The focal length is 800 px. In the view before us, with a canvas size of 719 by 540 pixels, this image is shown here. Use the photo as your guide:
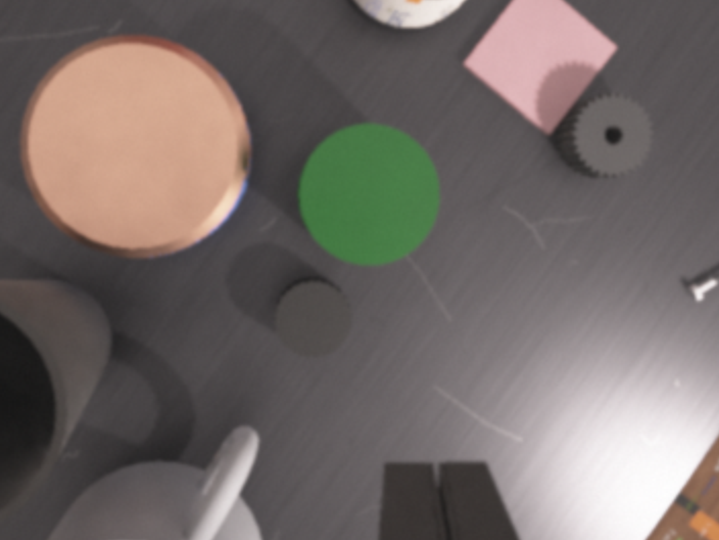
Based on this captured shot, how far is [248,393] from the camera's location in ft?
1.145

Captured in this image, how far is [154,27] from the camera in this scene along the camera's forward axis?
13.02 inches

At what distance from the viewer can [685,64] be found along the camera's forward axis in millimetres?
353

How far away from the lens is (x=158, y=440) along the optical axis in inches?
13.67

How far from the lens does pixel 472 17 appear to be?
342 millimetres

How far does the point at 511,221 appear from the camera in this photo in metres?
0.352

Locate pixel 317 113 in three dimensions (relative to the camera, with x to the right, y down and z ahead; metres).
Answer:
(-0.018, -0.067, 0.340)

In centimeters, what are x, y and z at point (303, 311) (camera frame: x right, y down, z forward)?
(-2.3, 1.7, 32.8)

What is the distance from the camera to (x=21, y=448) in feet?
0.935

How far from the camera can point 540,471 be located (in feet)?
1.196
